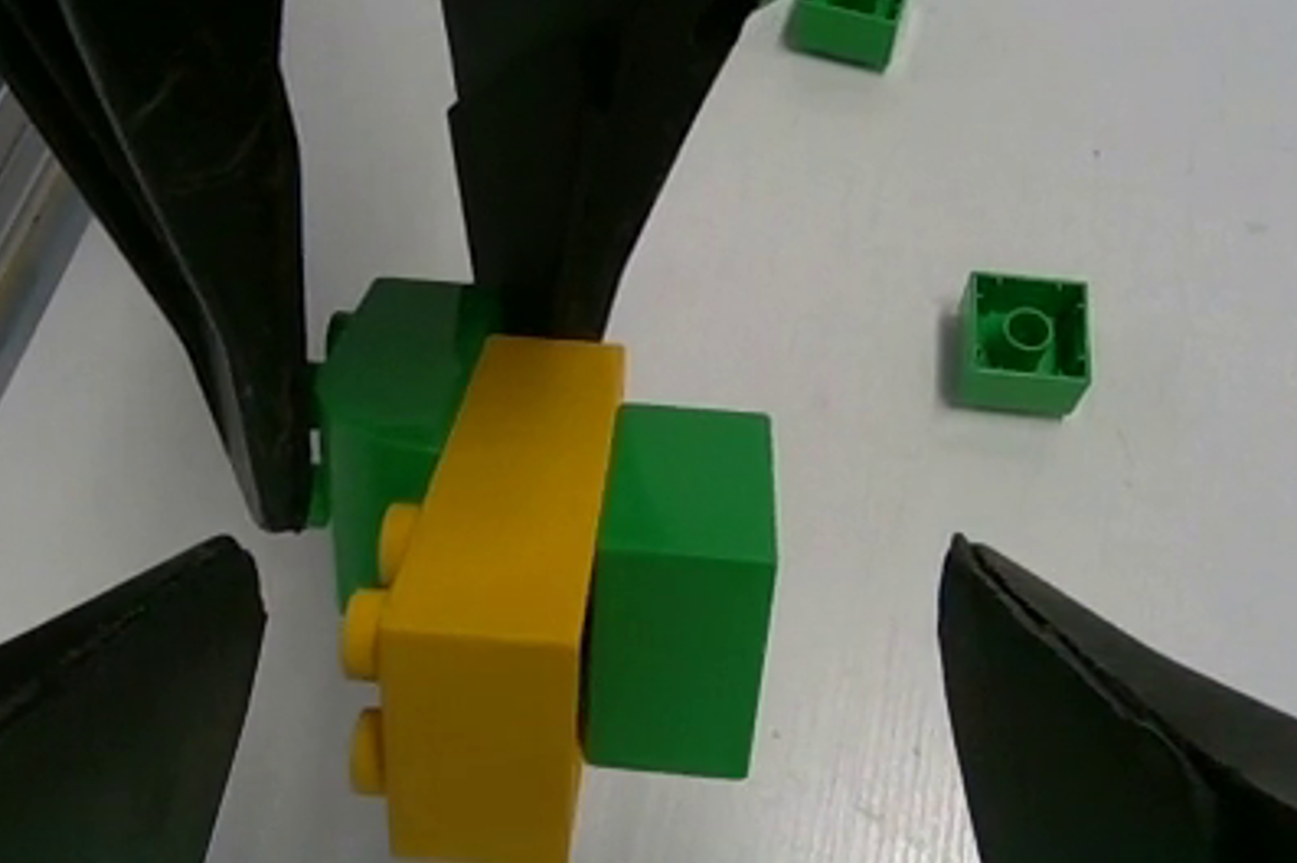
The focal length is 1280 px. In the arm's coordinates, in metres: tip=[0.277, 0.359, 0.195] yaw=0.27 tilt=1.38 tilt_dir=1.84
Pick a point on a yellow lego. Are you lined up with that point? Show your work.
Yellow lego: pixel (472, 632)
Where the gripper would land, going straight down: (597, 573)
Offset right in the image ≈ -0.012 m
Offset up in the image ≈ -0.015 m
Image right, in the arm's axes = (cos(yaw), sin(yaw)) = (cos(0.27), sin(0.27)) = (0.964, 0.267)
Image up, in the arm's axes = (-sin(yaw), cos(yaw)) = (-0.267, 0.964)
Move = offset right × image right + offset up × image up = -0.012 × (0.964, 0.267) + (-0.015) × (-0.267, 0.964) = (-0.008, -0.018) m
New position = tip + move = (0.277, 0.359) + (-0.008, -0.018) = (0.269, 0.341) m
Distance to move = √((-0.008)² + (-0.018)²) = 0.01970 m
Lined up (within 0.02 m)? 0.01970 < 0.02, so yes
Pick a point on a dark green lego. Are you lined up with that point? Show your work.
Dark green lego: pixel (1024, 338)
Where the gripper would land, going straight down: (597, 573)
Offset right in the image ≈ 0.112 m
Offset up in the image ≈ 0.133 m
Image right, in the arm's axes = (cos(yaw), sin(yaw)) = (cos(0.27), sin(0.27)) = (0.964, 0.267)
Image up, in the arm's axes = (-sin(yaw), cos(yaw)) = (-0.267, 0.964)
Move = offset right × image right + offset up × image up = 0.112 × (0.964, 0.267) + 0.133 × (-0.267, 0.964) = (0.072, 0.158) m
New position = tip + move = (0.277, 0.359) + (0.072, 0.158) = (0.349, 0.517) m
Distance to move = √(0.072² + 0.158²) = 0.174 m
Lined up (within 0.02 m)? 0.174 ≥ 0.02, so no
